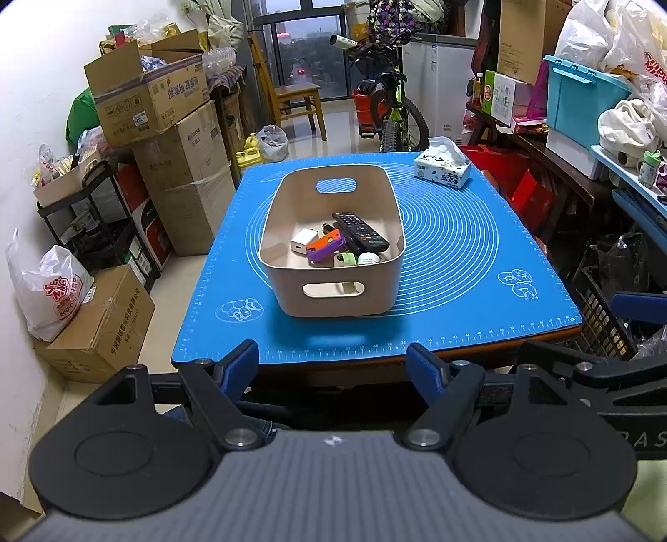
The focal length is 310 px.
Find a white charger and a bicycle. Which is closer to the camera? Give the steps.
White charger: pixel (303, 241), depth ≈ 57.8 cm
Bicycle: pixel (392, 113), depth ≈ 123.7 cm
Compare the depths: 57.8 < 123.7
Closer: white charger
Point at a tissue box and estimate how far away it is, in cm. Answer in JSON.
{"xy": [443, 167], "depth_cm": 71.2}
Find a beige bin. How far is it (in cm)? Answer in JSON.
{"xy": [292, 292], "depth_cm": 42.6}
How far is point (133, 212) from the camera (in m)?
1.092
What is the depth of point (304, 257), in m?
0.582
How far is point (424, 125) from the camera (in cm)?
161.3
